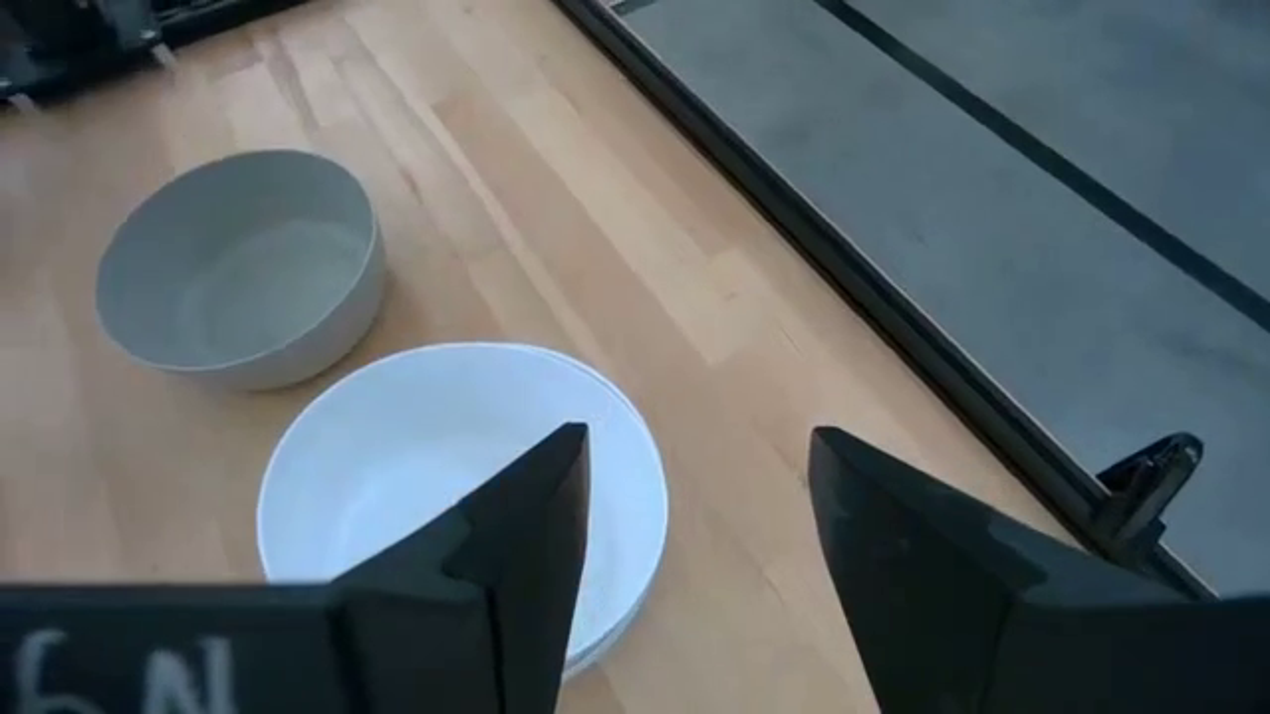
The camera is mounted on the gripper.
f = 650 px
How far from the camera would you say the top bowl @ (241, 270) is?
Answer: Roughly 420 millimeters.
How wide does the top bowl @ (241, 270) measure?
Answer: Roughly 158 millimeters.
